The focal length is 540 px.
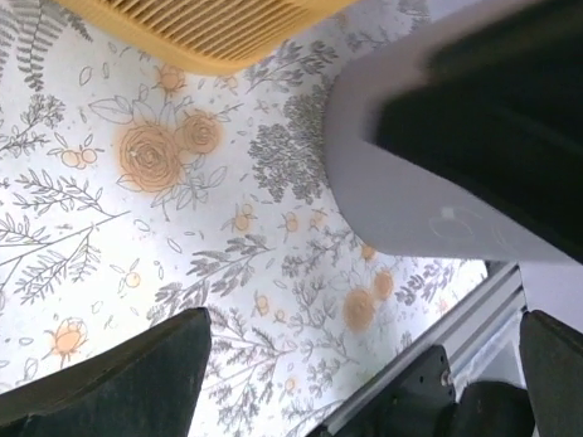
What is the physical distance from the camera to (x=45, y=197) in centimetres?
31.6

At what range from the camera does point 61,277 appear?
1.037 ft

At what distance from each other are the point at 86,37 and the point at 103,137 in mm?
58

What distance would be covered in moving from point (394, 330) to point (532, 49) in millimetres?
418

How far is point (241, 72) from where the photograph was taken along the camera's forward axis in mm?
410

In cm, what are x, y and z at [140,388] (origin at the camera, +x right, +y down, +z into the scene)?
(-2.9, 3.3, 10.9)

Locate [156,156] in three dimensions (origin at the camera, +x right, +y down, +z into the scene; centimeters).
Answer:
(-8.3, -3.8, 36.1)

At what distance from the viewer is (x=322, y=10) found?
313 millimetres

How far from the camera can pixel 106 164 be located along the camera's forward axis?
339mm

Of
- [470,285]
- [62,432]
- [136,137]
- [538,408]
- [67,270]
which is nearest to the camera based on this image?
[62,432]

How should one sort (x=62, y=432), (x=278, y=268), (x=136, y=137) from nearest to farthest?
(x=62, y=432)
(x=136, y=137)
(x=278, y=268)

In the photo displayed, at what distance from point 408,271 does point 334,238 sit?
0.108 metres

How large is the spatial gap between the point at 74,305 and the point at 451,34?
0.301 m

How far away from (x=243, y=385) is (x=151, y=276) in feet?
0.342

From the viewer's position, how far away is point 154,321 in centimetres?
34.8

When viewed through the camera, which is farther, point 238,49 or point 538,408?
point 238,49

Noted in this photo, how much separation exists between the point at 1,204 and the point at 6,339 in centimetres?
6.9

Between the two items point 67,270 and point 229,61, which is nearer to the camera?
point 67,270

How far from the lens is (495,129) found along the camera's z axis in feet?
0.421

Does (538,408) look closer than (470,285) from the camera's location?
Yes

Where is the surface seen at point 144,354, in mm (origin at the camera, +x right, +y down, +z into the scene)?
(-29, 27, 111)

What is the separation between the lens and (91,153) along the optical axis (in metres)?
0.334

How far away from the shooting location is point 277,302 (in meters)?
0.415
